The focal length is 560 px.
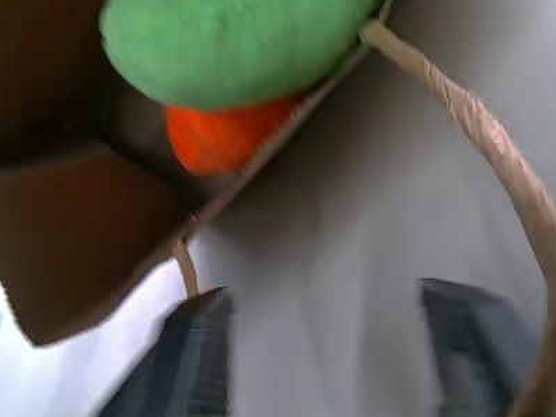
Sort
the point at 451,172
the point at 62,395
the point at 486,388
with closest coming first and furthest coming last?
1. the point at 486,388
2. the point at 451,172
3. the point at 62,395

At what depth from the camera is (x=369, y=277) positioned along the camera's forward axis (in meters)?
0.156

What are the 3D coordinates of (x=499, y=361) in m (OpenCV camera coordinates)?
(0.027, 0.019, 0.066)

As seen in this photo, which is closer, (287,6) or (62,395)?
(287,6)

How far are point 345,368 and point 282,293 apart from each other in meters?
0.045

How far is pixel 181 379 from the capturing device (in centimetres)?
6.8

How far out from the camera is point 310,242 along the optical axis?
0.185 metres

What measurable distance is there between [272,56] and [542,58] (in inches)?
2.73

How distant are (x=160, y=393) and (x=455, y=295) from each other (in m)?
0.047

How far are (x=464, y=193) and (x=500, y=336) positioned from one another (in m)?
0.075

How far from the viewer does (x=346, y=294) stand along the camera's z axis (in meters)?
0.160

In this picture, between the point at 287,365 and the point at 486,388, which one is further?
the point at 287,365

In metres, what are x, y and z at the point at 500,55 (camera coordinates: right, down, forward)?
(0.060, -0.041, 0.151)

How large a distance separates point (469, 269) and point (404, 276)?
0.021 meters

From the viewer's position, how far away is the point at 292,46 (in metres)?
0.154

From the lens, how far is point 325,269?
0.173m

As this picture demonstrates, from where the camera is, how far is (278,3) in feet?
0.483

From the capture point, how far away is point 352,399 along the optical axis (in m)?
0.140

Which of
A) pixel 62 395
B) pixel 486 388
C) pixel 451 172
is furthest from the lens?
pixel 62 395

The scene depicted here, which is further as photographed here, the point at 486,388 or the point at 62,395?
the point at 62,395

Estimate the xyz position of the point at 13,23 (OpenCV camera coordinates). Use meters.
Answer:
(-0.099, -0.069, 0.212)

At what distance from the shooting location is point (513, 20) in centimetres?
15.3
